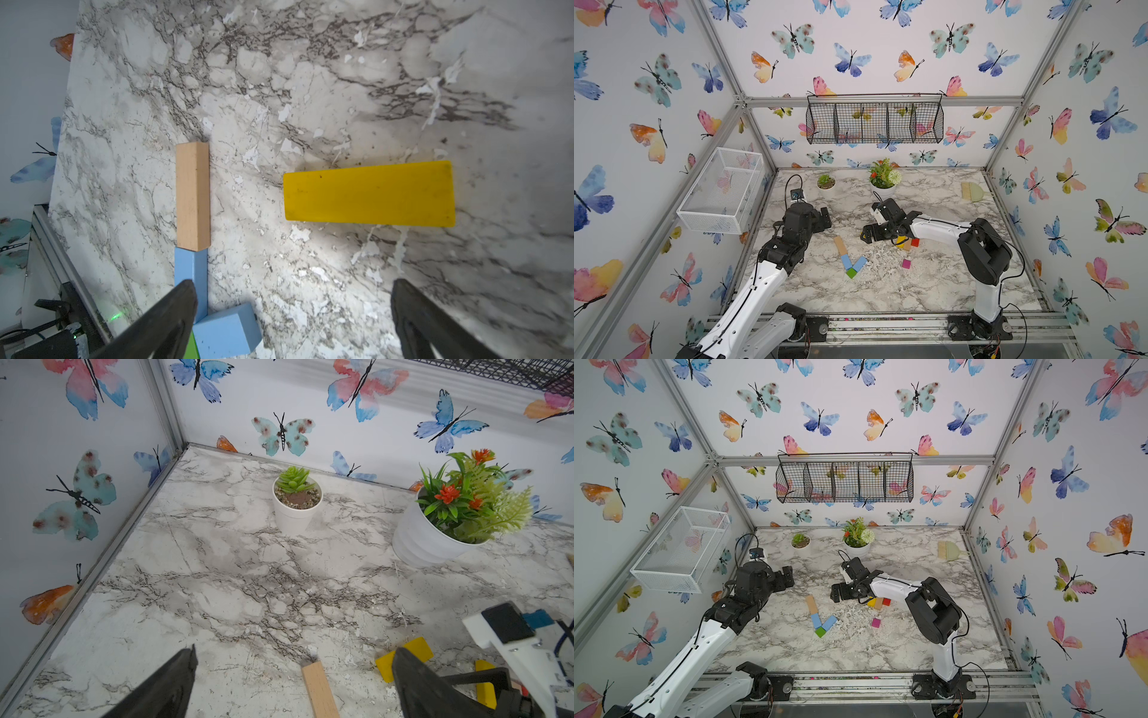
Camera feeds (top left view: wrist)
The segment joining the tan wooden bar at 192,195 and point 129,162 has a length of 14.2 cm.
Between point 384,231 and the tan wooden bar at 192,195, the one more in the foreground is point 384,231.
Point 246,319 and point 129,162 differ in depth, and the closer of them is point 246,319.
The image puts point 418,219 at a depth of 10.1 cm.
